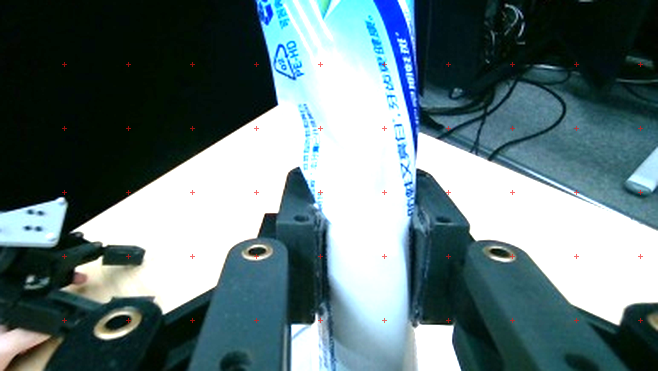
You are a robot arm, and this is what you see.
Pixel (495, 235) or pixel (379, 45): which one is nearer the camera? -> Pixel (379, 45).
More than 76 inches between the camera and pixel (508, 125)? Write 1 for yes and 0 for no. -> 0
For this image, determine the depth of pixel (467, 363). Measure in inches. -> Approximately 2.8 inches.
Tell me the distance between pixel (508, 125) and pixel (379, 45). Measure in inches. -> Approximately 61.9 inches.
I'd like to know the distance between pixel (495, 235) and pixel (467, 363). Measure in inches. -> Approximately 12.9 inches.
